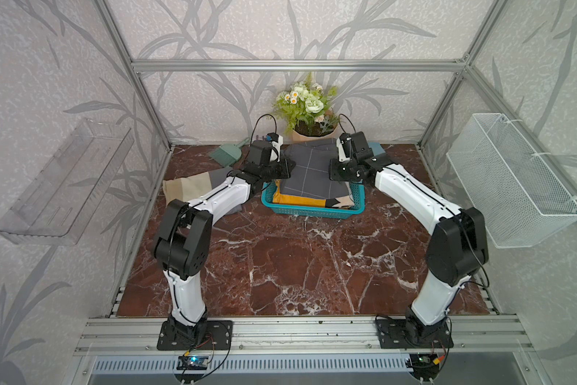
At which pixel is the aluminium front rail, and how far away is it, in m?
(96, 335), 0.768 m
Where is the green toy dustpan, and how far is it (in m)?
(226, 155), 1.187 m
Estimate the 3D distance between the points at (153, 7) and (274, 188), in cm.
70.2
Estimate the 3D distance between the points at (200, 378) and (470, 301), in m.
0.805
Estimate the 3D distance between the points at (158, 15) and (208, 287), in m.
0.867
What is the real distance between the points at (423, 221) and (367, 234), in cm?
44.4
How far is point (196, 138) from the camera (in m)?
1.259
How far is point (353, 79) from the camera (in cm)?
103.7
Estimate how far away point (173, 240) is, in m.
0.520
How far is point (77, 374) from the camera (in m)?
0.704
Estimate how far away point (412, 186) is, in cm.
56.6
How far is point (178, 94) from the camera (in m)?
1.073
